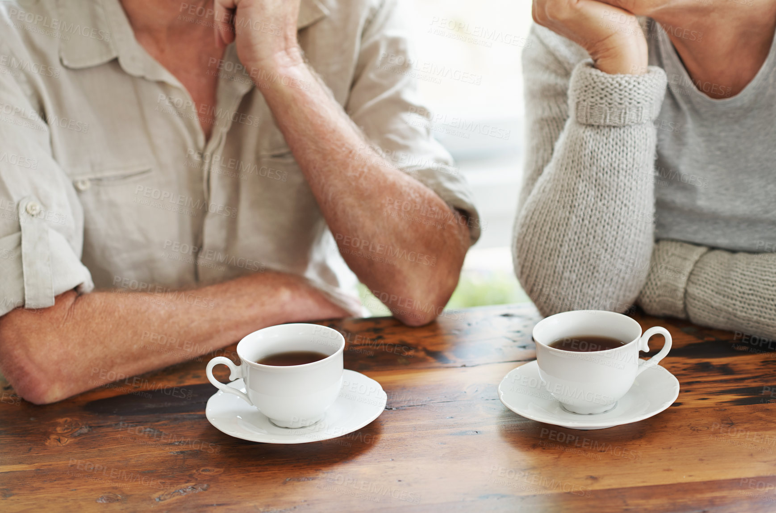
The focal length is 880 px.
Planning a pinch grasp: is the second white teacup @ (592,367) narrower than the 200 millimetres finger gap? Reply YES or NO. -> YES
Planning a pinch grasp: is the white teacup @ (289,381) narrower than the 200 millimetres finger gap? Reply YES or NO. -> YES
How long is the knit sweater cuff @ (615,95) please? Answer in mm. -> The longest measurement of the knit sweater cuff @ (615,95) is around 94 millimetres.
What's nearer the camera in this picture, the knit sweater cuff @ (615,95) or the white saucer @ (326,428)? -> In the comparison between the knit sweater cuff @ (615,95) and the white saucer @ (326,428), the closer to the camera is the white saucer.
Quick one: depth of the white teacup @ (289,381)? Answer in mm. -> The range from the camera to the white teacup @ (289,381) is 704 millimetres.
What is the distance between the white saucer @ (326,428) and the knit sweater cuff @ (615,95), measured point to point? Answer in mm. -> Measured in 3D, the distance from the white saucer @ (326,428) to the knit sweater cuff @ (615,95) is 425 millimetres.
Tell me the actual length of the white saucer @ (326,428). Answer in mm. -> At full length, the white saucer @ (326,428) measures close to 148 millimetres.
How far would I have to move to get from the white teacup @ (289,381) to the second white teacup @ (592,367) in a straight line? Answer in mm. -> The direct distance between the white teacup @ (289,381) and the second white teacup @ (592,367) works out to 241 millimetres.
